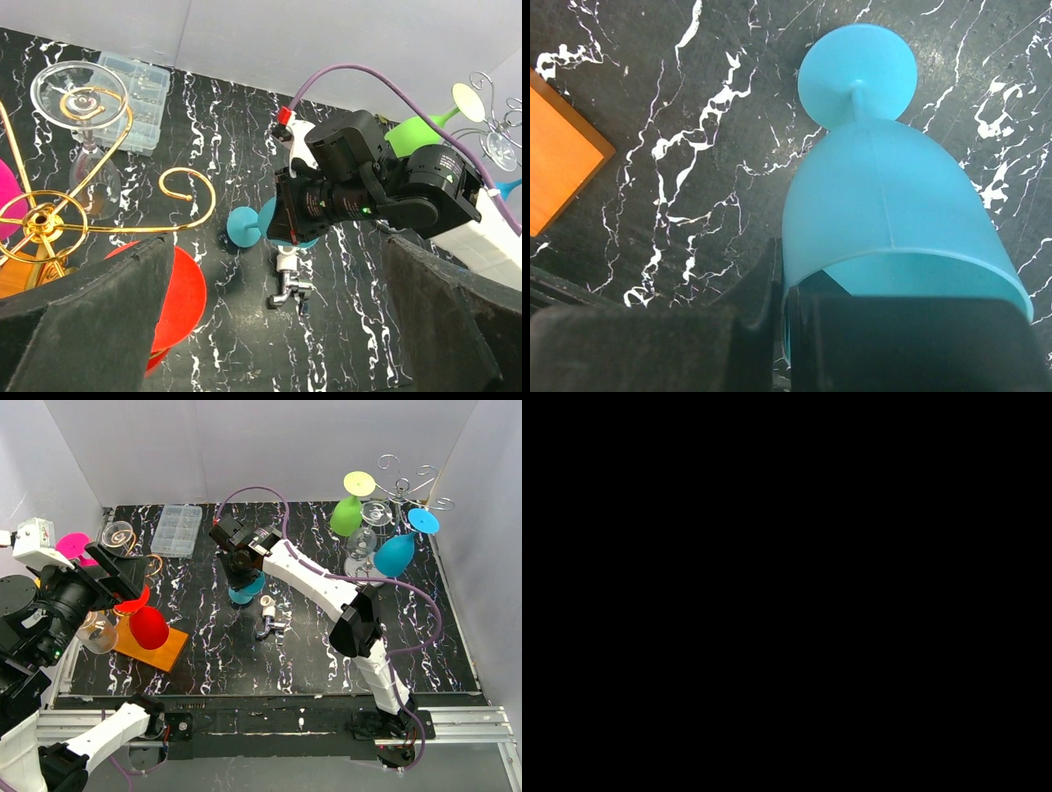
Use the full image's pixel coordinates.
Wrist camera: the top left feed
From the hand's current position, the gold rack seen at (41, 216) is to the left.
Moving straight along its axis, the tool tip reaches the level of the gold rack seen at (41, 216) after 6.5 centimeters.
